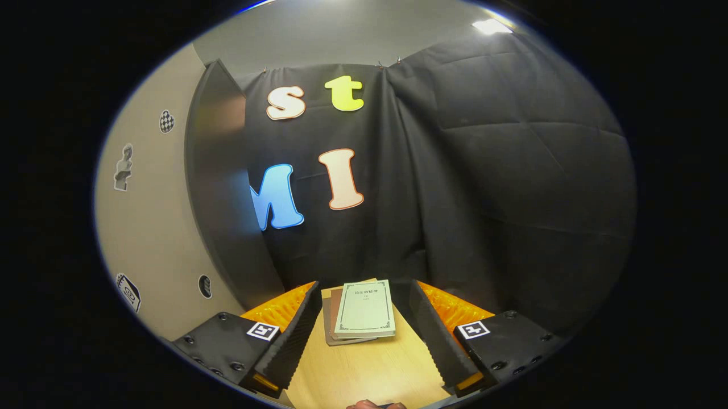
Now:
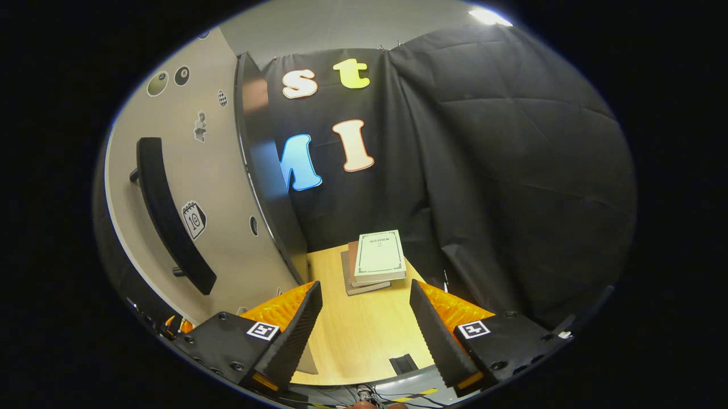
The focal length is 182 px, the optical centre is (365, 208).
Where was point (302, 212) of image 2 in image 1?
[280, 252]
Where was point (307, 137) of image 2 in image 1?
[289, 168]
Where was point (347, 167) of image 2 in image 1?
[332, 204]
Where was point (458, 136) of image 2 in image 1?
[461, 169]
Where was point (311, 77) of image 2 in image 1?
[300, 96]
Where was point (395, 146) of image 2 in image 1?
[388, 179]
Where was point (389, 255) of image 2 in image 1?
[377, 310]
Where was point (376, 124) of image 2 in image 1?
[369, 153]
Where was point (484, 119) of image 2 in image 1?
[494, 149]
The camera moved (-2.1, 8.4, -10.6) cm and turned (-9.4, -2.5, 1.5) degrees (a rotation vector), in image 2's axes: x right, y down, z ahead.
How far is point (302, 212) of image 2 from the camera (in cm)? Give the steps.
In image 1: (280, 252)
Lens distortion: too large to triangulate
Depth by eye ≈ 91.7 cm
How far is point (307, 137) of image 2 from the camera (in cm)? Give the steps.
In image 1: (289, 168)
Lens distortion: too large to triangulate
Depth by eye ≈ 80.7 cm
